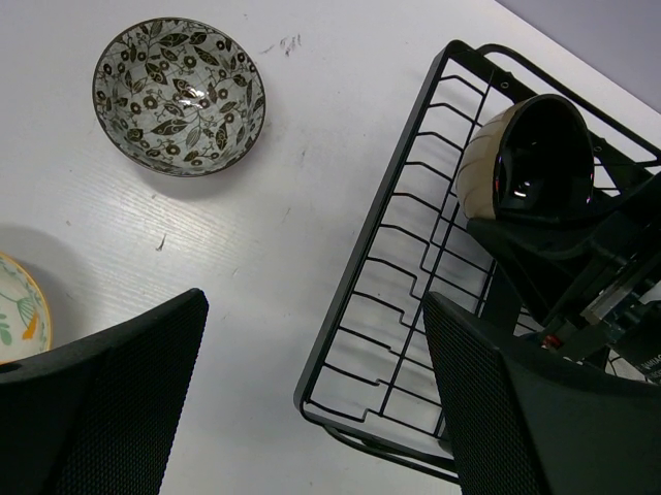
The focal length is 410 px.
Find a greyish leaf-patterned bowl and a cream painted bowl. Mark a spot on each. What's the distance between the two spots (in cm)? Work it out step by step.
Greyish leaf-patterned bowl: at (180, 100), depth: about 33.2 cm
Cream painted bowl: at (26, 329), depth: about 28.8 cm
Offset across the image: about 20.5 cm
Depth offset = 33.2 - 28.8 = 4.4 cm
Total distance = sqrt(offset across the image^2 + depth offset^2) = sqrt(20.5^2 + 4.4^2) = 21.0 cm
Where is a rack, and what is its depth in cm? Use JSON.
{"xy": [366, 387], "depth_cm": 37.3}
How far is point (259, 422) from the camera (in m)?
0.343
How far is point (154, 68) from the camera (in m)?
0.314
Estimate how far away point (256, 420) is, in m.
0.342
